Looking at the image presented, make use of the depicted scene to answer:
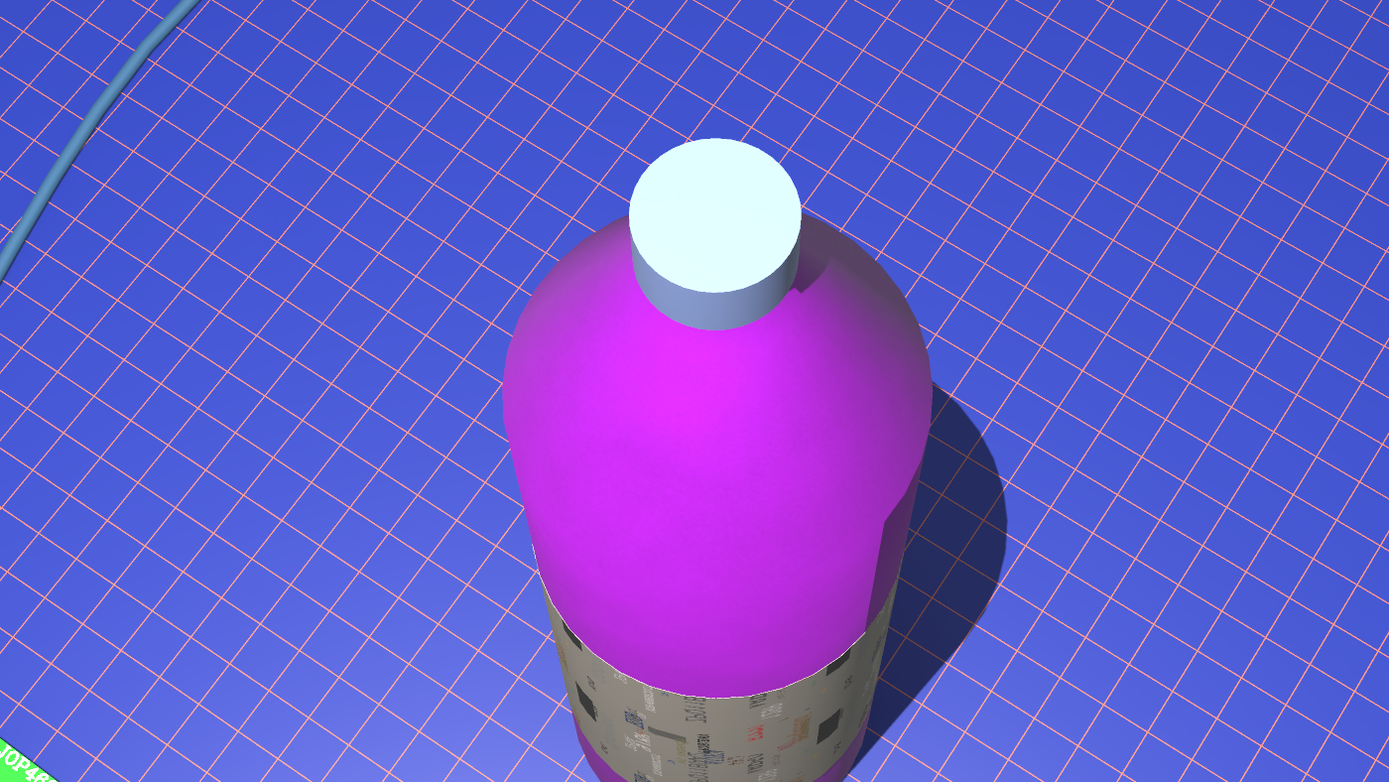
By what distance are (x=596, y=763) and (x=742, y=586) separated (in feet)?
0.708

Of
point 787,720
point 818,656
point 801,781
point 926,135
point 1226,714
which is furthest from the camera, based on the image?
point 926,135

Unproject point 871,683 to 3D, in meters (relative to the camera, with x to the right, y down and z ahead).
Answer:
(0.046, 0.076, 0.621)

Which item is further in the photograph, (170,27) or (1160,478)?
(170,27)

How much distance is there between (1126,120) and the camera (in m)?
0.773

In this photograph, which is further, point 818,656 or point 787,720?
point 787,720

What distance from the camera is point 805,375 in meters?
0.443

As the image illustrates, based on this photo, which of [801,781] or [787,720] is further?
[801,781]

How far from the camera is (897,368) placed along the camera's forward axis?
47.2 centimetres

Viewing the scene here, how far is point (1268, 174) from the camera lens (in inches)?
30.12

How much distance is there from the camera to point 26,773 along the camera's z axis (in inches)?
26.83

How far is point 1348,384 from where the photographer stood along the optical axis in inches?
29.01

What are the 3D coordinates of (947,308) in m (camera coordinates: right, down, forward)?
(0.080, -0.026, 0.749)

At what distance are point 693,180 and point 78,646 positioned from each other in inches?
14.30

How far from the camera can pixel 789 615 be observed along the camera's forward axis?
49.2 centimetres

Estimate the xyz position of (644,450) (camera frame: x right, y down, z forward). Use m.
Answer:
(-0.009, 0.011, 0.451)

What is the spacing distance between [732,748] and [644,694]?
0.142 feet

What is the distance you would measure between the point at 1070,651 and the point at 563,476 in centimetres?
28.0

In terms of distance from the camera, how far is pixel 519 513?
0.724 m

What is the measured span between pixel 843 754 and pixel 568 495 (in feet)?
0.699

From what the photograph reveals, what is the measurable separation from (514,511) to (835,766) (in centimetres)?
13.2

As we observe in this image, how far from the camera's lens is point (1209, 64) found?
30.75 inches

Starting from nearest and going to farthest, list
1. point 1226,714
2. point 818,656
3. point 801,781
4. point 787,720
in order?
point 818,656, point 787,720, point 801,781, point 1226,714
